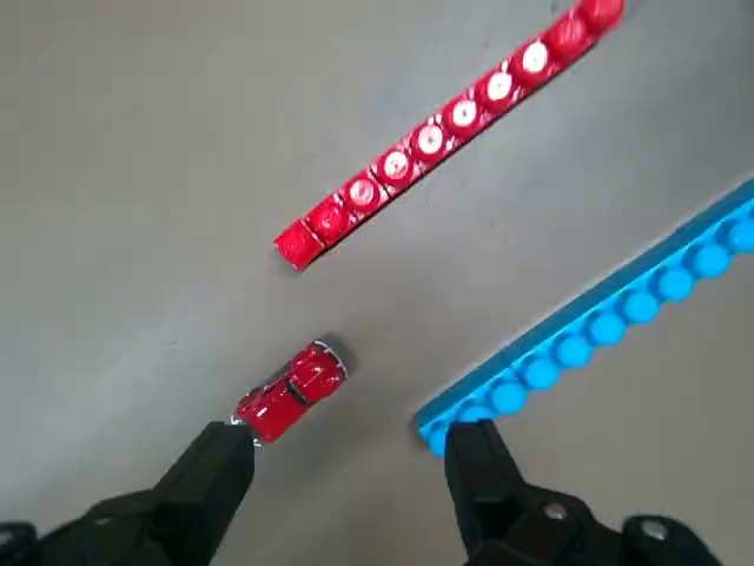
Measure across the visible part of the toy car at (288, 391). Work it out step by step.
Actual span ≈ 4.2 cm
Edge pixels: (275, 375), (304, 412)
Apparent span = √((304 - 275)² + (412 - 375)²) = 47 px
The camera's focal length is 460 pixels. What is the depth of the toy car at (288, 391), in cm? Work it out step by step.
Depth = focal length · actual span / apparent span = 460 · 4.2 / 47 = 41.1 cm
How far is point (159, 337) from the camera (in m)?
0.41
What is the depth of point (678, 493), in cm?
43.1
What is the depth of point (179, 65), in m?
0.38
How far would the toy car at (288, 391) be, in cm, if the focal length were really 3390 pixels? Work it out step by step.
Depth = focal length · actual span / apparent span = 3390 · 4.2 / 47 = 302.9 cm
